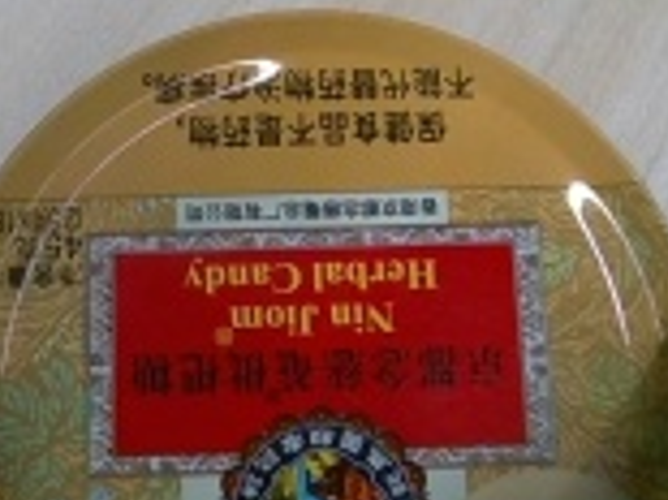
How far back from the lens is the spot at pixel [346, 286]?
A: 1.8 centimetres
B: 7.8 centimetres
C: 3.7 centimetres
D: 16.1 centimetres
B
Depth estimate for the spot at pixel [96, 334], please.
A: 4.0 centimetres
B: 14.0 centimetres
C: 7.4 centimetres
C
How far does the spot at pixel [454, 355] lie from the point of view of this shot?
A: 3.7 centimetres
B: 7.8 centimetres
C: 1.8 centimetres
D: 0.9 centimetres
B
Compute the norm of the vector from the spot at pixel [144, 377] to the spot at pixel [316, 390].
1.4 centimetres
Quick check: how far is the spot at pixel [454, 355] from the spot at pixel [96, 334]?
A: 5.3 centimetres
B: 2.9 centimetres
B
